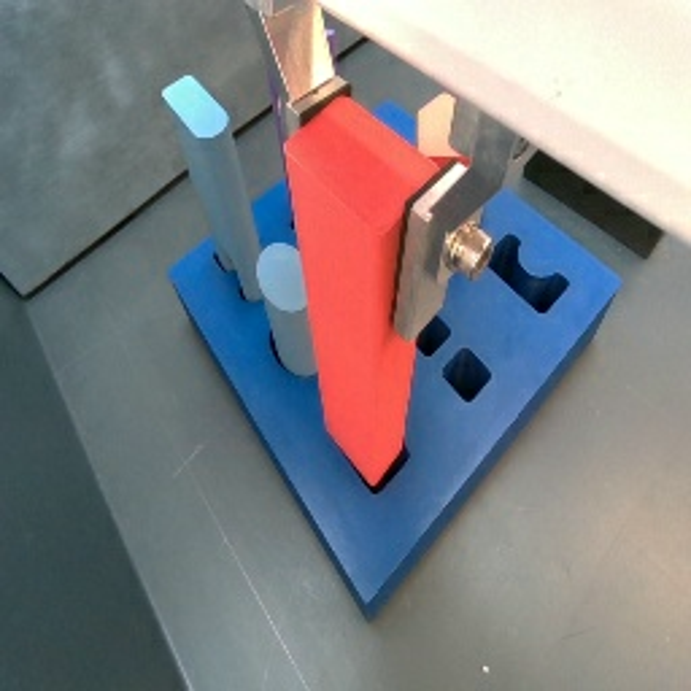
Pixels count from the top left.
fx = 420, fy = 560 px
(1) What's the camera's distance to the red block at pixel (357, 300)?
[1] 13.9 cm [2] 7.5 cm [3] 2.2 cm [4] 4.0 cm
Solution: 1
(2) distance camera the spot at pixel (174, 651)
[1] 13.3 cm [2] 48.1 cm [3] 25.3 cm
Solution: 3
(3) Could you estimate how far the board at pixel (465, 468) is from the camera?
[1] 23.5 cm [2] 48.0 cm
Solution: 1
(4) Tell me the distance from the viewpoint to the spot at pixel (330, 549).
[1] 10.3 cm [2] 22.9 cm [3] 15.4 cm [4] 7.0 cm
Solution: 2
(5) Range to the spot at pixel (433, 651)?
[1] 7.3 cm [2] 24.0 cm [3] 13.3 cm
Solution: 2
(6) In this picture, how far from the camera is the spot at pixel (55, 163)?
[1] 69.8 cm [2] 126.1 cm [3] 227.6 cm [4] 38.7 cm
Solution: 4
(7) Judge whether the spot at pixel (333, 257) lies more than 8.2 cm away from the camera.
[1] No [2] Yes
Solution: 2
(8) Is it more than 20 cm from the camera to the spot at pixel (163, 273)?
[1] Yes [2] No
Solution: 1
